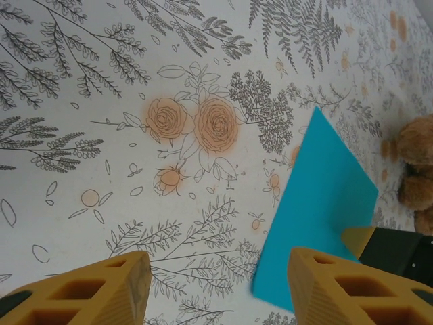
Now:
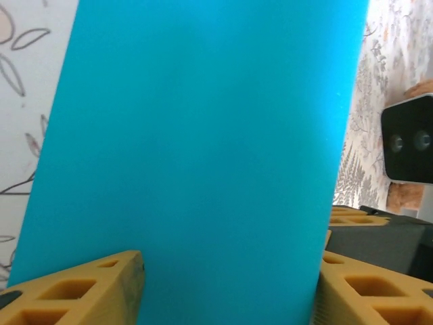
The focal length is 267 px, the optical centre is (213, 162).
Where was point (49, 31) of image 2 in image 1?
[112, 192]
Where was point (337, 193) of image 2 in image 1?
hidden
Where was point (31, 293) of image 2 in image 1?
on the gripper
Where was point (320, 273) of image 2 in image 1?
on the gripper
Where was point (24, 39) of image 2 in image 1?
[102, 200]
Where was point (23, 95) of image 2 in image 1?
[103, 223]
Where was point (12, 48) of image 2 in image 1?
[98, 205]
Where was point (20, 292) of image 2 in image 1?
on the gripper
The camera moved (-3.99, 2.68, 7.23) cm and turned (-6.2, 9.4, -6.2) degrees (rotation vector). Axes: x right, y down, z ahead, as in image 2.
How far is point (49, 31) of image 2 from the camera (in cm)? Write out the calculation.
Same point in image 1: (112, 192)
Lens distortion: small
Without the rotation = (112, 192) rotated by (6.2, -9.4, 6.2) degrees = (57, 150)
Shift in y = 150 − 31 = 119 px
Pixels from centre = 150 − 162 = -12 px
Depth = (focal length × move down − pixels from centre × move ahead) ÷ shift = (267 × 2.68 − (-12) × 7.23) ÷ 119 = (715.56 − (-86.76)) ÷ 119 = 802.32 ÷ 119 = 6.7 cm
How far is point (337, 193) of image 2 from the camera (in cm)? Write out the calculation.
Same point in image 1: hidden, so can't triangulate
Estimated depth ≈ 25.8 cm
